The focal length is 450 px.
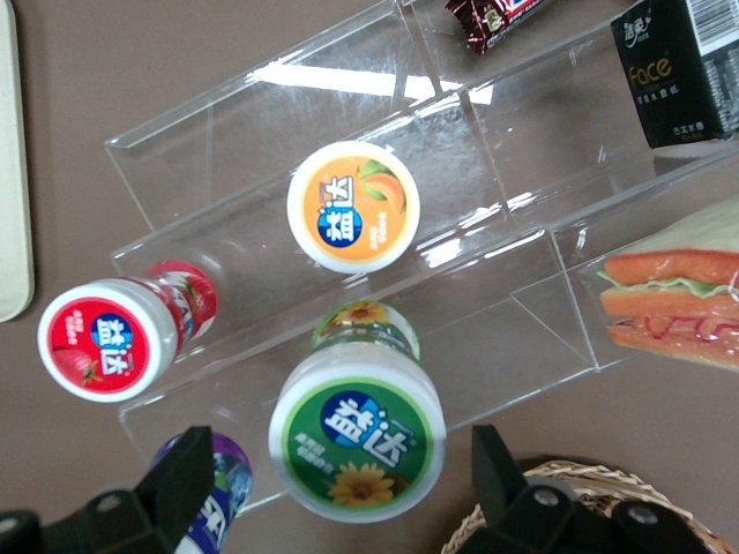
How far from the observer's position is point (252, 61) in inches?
13.06

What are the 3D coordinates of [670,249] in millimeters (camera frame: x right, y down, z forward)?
(114, -11, 171)

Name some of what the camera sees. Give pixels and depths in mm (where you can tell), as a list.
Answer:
- green gum [357,432]: 135 mm
- purple bottle [218,499]

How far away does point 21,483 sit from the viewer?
1.300 ft

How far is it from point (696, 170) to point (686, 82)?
0.04 metres

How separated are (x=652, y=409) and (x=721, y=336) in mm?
256

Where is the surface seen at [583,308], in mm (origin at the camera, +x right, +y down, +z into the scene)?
(101, 15, 213)

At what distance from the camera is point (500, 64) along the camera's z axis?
32.7cm

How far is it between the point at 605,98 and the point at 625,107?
0.02 metres

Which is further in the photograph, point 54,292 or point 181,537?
point 54,292

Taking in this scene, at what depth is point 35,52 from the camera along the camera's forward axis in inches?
13.16

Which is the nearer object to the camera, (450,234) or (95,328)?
(95,328)

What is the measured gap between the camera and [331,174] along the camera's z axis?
17.9 cm

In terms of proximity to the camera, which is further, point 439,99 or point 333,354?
point 439,99

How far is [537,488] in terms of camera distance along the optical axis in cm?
9.8

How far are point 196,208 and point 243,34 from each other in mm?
136

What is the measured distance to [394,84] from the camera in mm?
332

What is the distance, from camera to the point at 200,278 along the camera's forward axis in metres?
0.26
